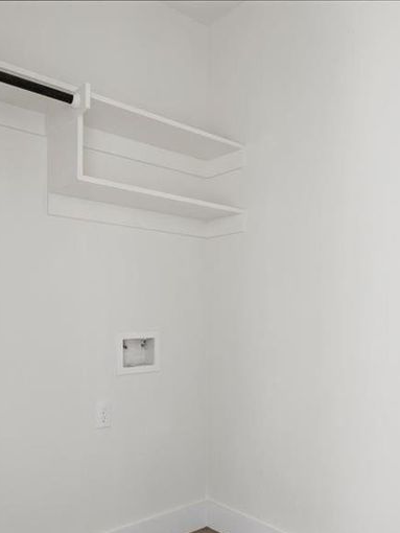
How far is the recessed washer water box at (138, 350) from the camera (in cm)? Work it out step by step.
Endpoints: (117, 353), (159, 353)
Real span ≈ 18.2 cm
Span in pixels = 159 − 117 = 42 px
Focal length ≈ 510 px
Distance = focal length × real span ÷ span in pixels = 510 × 18.2 ÷ 42 = 221.0 cm
